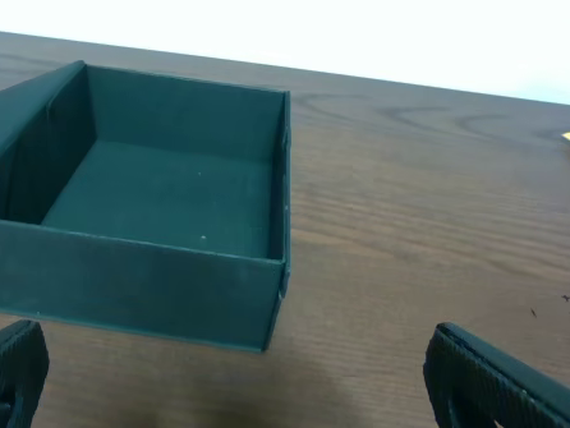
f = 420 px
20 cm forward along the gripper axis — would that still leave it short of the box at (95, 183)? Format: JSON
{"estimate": true}
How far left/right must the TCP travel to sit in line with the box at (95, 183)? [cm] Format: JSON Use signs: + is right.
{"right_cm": -11.9}
